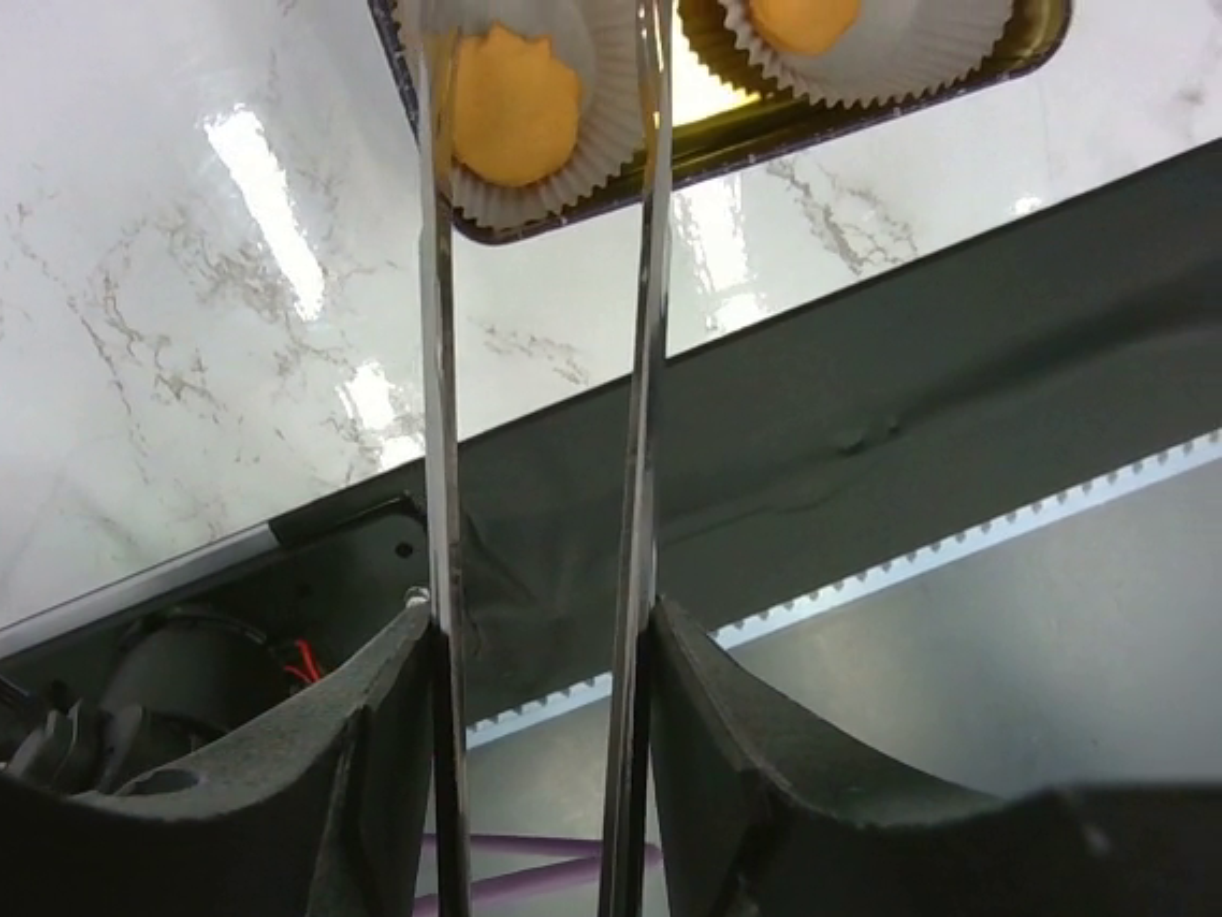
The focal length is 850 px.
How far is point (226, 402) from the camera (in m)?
0.283
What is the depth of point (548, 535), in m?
0.320
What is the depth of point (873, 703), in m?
0.380
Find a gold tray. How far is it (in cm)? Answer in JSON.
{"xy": [733, 117], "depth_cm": 25.1}
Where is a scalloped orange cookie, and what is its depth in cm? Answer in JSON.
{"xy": [518, 95], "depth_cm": 23.2}
